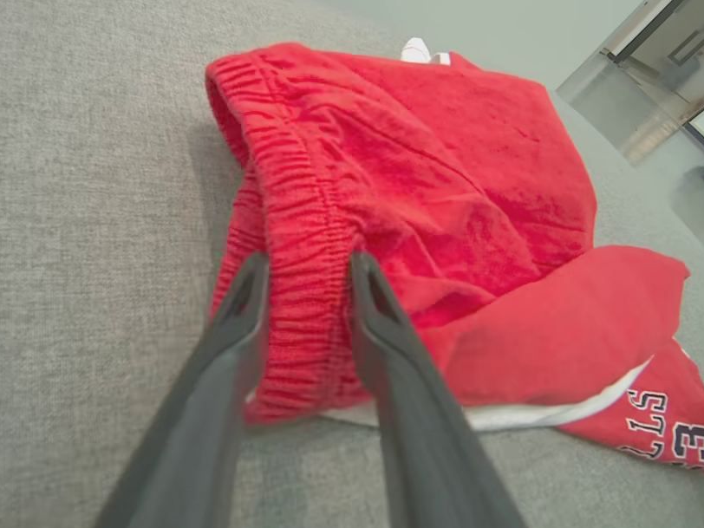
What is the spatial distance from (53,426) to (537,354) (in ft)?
0.488

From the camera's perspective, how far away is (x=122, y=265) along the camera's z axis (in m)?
0.119

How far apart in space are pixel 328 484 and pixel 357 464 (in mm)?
12

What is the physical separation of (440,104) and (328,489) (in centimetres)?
16.6

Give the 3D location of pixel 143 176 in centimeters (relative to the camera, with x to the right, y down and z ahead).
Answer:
(-7.3, -3.1, 13.9)

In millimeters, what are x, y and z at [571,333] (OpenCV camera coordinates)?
(83, 26, 172)

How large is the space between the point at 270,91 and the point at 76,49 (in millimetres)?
95

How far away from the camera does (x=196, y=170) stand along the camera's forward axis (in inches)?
6.02

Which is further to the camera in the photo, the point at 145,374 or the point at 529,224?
the point at 529,224

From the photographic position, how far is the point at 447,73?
21.0 centimetres

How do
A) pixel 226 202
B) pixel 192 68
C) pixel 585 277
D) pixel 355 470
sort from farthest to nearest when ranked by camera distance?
pixel 585 277 > pixel 192 68 > pixel 226 202 > pixel 355 470

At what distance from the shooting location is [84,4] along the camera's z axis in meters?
0.173

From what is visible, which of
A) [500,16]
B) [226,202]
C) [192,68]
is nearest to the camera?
[226,202]

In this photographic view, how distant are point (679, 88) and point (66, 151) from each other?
4942 mm

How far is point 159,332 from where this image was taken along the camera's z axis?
0.380 feet

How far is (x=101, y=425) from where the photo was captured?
0.098 meters

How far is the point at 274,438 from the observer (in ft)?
0.396

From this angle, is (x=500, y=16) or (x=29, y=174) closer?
(x=29, y=174)

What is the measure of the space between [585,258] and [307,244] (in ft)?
0.547

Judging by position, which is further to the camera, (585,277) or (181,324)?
(585,277)

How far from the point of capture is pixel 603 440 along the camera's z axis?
197 mm

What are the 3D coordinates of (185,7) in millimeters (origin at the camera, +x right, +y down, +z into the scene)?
(-92, -144, 217)

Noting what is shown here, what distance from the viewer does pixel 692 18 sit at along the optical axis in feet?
12.052
